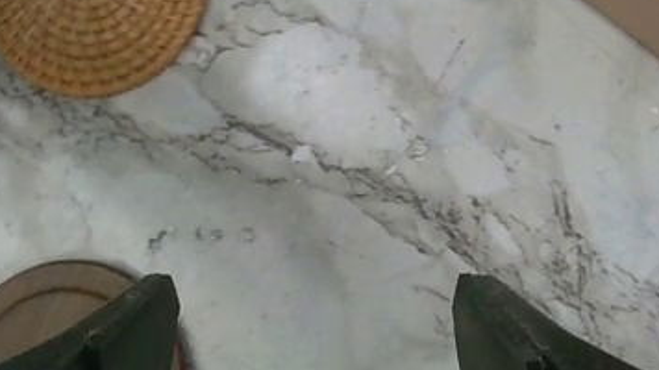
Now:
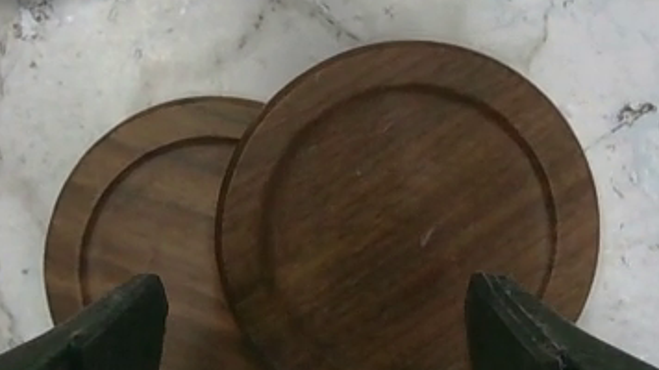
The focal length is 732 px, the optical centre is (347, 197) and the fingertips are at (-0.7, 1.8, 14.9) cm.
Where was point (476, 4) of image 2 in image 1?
[46, 236]
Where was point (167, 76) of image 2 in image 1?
out of view
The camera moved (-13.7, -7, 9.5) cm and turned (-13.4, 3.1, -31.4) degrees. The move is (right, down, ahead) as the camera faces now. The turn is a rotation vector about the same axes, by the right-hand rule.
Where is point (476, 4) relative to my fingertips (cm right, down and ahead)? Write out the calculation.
In image 1: (46, 236)
Lens distortion: small
Corrected for the turn = (46, 236) rotated by (13.4, -3.1, 31.4) degrees = (60, -116)
Shift in x = 60 - 476 = -416 px
Pixels from centre = 60 - 347 = -287 px
Depth = (focal length · move right - pixels from centre · move ahead) / shift = (732 · (-13.7) - (-287) · 9.5) / (-416) = (-10028.4 - (-2726.5)) / (-416) = -7301.9 / (-416) = 17.6 cm
Right of the camera = (x - centre x) · depth / focal length = (476 - 347) · 17.6 / 732 = 3.1 cm
Down from the camera = (y - centre y) · depth / focal length = (4 - 197) · 17.6 / 732 = -4.6 cm
From the fingertips = (right, down, depth) - fingertips = (3.1, -4.6, 17.6) - (-0.7, 1.8, 14.9) = (3.8, -6.4, 2.7) cm
Would the fingertips close on that exact spot? no
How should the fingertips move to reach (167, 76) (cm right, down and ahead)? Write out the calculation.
In image 1: out of view, so can't triangulate
Estimated depth ≈ 18.3 cm
Right of the camera = (x - centre x) · depth / focal length = (167 - 347) · 18.3 / 732 = -4.5 cm
Down from the camera = (y - centre y) · depth / focal length = (76 - 197) · 18.3 / 732 = -3.0 cm
From the fingertips = (right, down, depth) - fingertips = (-4.5, -3.0, 18.3) - (-0.7, 1.8, 14.9) = (-3.8, -4.8, 3.4) cm
Would the fingertips close on that exact spot? no
